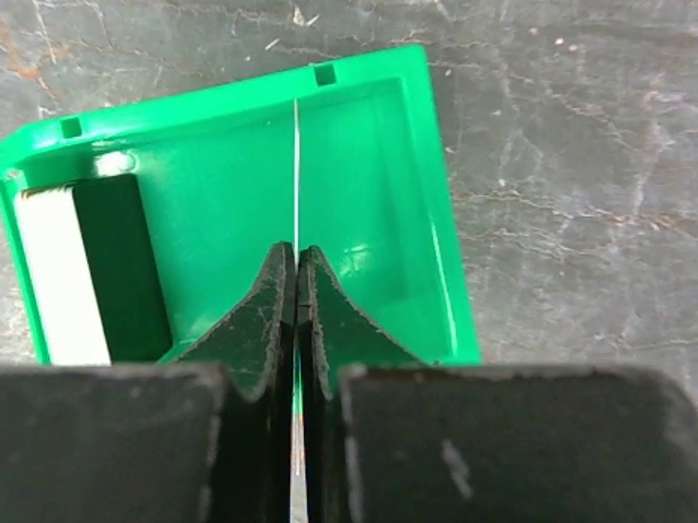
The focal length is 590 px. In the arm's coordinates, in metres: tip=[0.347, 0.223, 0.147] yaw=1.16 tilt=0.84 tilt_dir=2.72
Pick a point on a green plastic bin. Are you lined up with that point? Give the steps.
Green plastic bin: at (375, 217)
Where the gripper would land if it went straight down: (292, 214)
Gap right in the image ≈ 0.040 m
Gap up in the image ≈ -0.001 m
Image right, in the arm's axes = (cos(yaw), sin(yaw)) = (cos(1.16), sin(1.16)) = (0.399, 0.917)
Image up, in the arm's axes = (-sin(yaw), cos(yaw)) = (-0.917, 0.399)
Move = gap right × image right + gap up × image up = 0.040 × (0.399, 0.917) + (-0.001) × (-0.917, 0.399) = (0.017, 0.036) m
Goal = tip + move = (0.347, 0.223) + (0.017, 0.036) = (0.364, 0.259) m
Distance to move = √(0.017² + 0.036²) = 0.040 m
Lined up (within 0.02 m)? 0.040 ≥ 0.02, so no
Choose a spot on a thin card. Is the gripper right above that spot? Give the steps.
Thin card: at (297, 157)
Where the gripper would land if it went straight down: (292, 214)
Gap right in the image ≈ 0.003 m
Gap up in the image ≈ 0.028 m
Image right, in the arm's axes = (cos(yaw), sin(yaw)) = (cos(1.16), sin(1.16)) = (0.399, 0.917)
Image up, in the arm's axes = (-sin(yaw), cos(yaw)) = (-0.917, 0.399)
Move = gap right × image right + gap up × image up = 0.003 × (0.399, 0.917) + 0.028 × (-0.917, 0.399) = (-0.024, 0.014) m
Goal = tip + move = (0.347, 0.223) + (-0.024, 0.014) = (0.323, 0.237) m
Distance to move = √((-0.024)² + 0.014²) = 0.028 m
Lined up (within 0.02 m)? 0.028 ≥ 0.02, so no
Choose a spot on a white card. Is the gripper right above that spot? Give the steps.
White card: at (66, 277)
Where the gripper would land if it went straight down: (292, 214)
Gap right in the image ≈ -0.088 m
Gap up in the image ≈ -0.019 m
Image right, in the arm's axes = (cos(yaw), sin(yaw)) = (cos(1.16), sin(1.16)) = (0.399, 0.917)
Image up, in the arm's axes = (-sin(yaw), cos(yaw)) = (-0.917, 0.399)
Move = gap right × image right + gap up × image up = -0.088 × (0.399, 0.917) + (-0.019) × (-0.917, 0.399) = (-0.018, -0.088) m
Goal = tip + move = (0.347, 0.223) + (-0.018, -0.088) = (0.329, 0.135) m
Distance to move = √((-0.018)² + (-0.088)²) = 0.090 m
Lined up (within 0.02 m)? 0.090 ≥ 0.02, so no
